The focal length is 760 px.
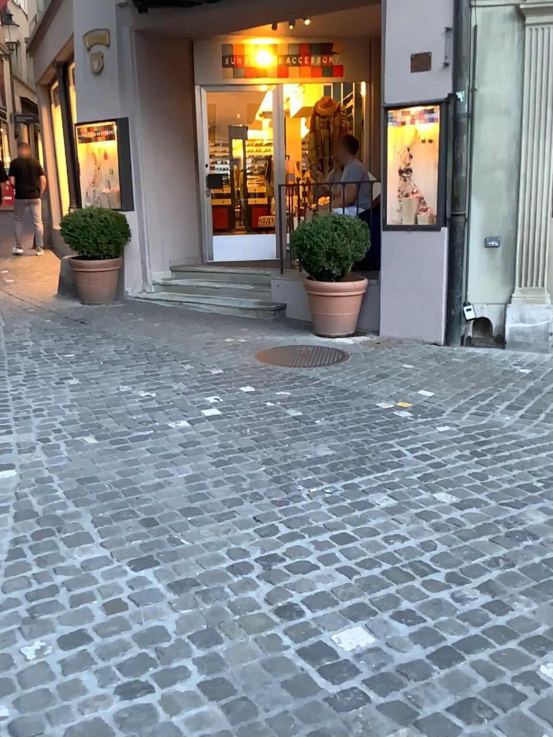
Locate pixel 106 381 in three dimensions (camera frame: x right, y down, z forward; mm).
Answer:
(-1118, 86, 4966)

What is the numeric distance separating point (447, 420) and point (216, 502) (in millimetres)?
1714

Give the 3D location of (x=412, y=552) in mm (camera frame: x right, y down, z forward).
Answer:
(490, 663, 2770)

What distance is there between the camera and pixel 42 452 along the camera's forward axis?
3722 mm

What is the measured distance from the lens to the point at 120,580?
254 centimetres

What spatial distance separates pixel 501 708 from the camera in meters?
1.93

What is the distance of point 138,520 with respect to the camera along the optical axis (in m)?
3.00

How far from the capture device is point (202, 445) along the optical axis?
385 cm

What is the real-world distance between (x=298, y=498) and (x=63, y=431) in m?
1.47

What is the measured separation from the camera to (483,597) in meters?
2.46

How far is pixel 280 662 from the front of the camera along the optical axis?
2.11m

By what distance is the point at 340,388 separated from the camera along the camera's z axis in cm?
497

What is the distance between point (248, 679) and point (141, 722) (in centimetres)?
30

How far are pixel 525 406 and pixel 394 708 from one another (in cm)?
304

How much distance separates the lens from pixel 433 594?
2475 mm

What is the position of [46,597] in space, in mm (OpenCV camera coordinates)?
(-733, 730, 2430)

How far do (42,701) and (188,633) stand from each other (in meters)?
0.45

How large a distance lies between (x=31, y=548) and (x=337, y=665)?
126 centimetres
